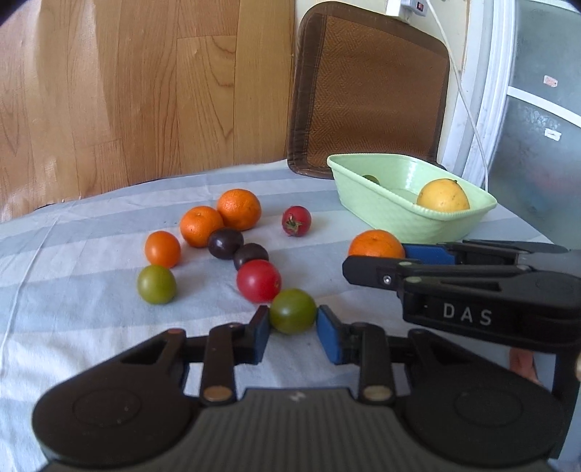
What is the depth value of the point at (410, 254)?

About 7.1 in.

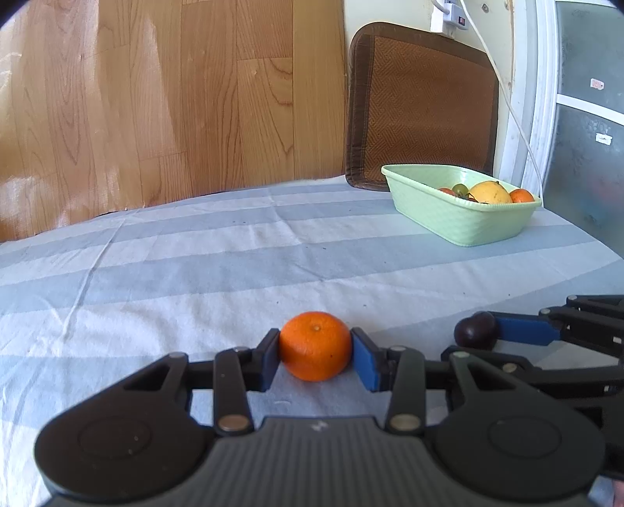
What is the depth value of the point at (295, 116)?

About 17.2 in.

